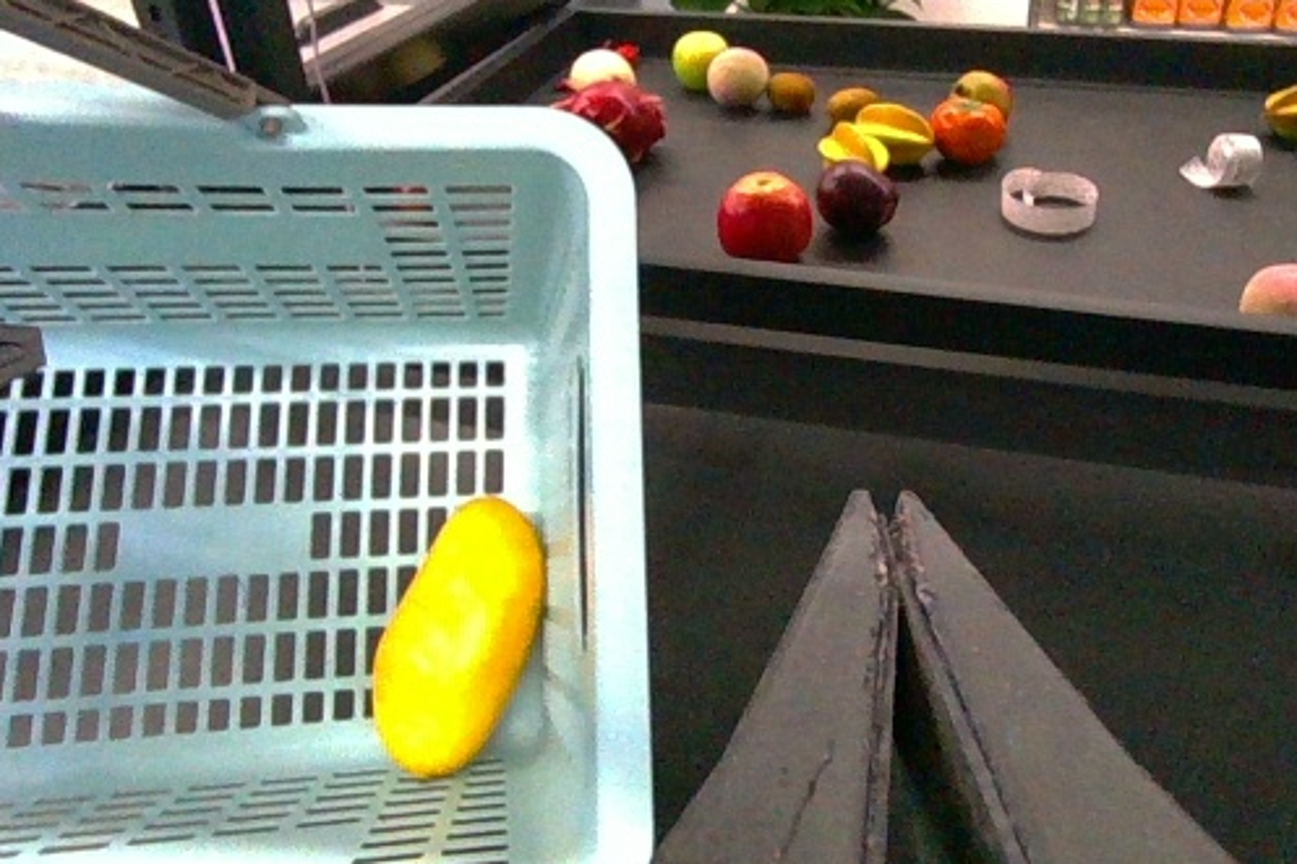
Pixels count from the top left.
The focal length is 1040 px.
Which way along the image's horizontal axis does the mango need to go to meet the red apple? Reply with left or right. right
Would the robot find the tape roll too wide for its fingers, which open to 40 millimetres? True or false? true
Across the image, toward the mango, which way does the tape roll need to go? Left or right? left
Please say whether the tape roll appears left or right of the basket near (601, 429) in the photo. right
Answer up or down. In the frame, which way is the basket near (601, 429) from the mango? up
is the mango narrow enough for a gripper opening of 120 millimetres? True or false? true
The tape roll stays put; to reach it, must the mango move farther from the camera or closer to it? farther
